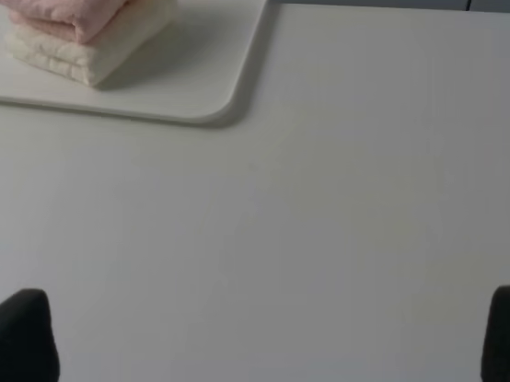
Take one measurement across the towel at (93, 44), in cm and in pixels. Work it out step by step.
Real span ~ 14.6 cm
Edge pixels: (28, 63), (168, 23)
Span in pixels = sqrt((168 - 28)**2 + (63 - 23)**2) = 146 px
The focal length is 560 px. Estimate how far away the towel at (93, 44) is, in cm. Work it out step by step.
Distance = focal length * real span / span in pixels = 560 * 14.6 / 146 = 56.0 cm
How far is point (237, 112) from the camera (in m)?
0.518
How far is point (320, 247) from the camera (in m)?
0.423
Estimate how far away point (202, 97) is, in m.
0.533
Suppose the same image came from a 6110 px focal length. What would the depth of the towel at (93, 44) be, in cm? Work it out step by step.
Distance = focal length * real span / span in pixels = 6110 * 14.6 / 146 = 611.0 cm
